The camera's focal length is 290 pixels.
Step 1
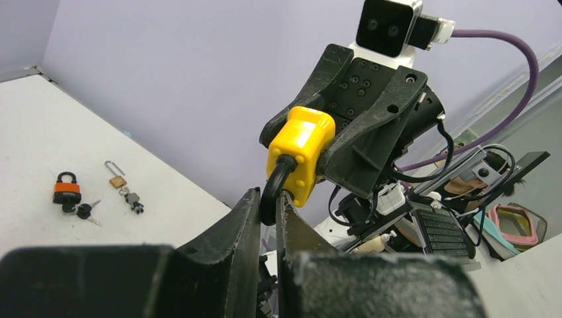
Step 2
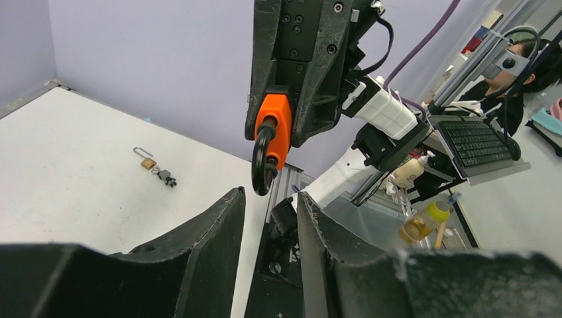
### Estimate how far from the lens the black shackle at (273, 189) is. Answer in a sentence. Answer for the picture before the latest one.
The camera is 13.6 cm from the black shackle at (273, 189).

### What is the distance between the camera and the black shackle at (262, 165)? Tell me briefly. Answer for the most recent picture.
About 14.1 cm from the camera.

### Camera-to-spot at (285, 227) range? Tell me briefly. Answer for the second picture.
Estimated at 65.2 cm.

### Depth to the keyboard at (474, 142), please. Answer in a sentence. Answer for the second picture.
Its depth is about 72.6 cm.

